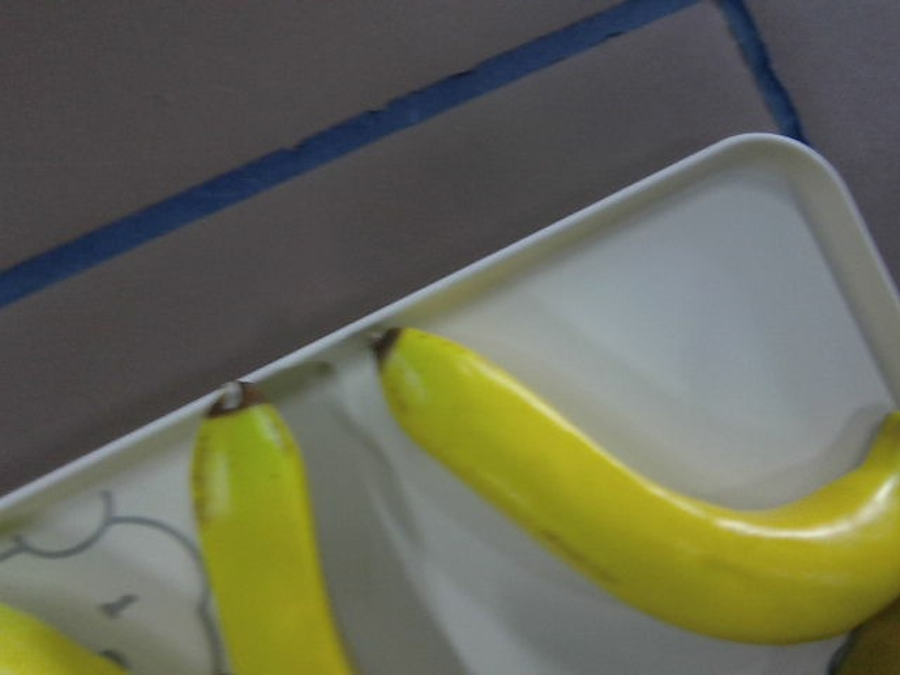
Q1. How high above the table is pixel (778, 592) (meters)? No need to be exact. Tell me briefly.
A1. Measured up from the table, pixel (778, 592) is at 0.04 m.

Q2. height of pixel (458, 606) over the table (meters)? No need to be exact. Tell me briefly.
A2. Measured up from the table, pixel (458, 606) is at 0.00 m.

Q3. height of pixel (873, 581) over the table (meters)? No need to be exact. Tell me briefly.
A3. Relative to the table, the height of pixel (873, 581) is 0.04 m.

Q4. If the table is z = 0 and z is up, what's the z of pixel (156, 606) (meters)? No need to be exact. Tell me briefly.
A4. Pixel (156, 606) is 0.00 m above the table.

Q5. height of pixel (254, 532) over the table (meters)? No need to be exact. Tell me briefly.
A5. Measured up from the table, pixel (254, 532) is at 0.04 m.

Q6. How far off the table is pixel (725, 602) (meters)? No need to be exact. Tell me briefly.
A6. Pixel (725, 602) is 0.04 m above the table.

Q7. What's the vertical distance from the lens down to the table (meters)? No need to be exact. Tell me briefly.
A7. The camera is 0.22 m above the table.

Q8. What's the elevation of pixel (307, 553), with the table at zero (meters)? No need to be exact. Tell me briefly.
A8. Measured up from the table, pixel (307, 553) is at 0.03 m.

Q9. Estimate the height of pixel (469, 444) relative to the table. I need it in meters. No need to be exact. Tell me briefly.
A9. Measured up from the table, pixel (469, 444) is at 0.03 m.

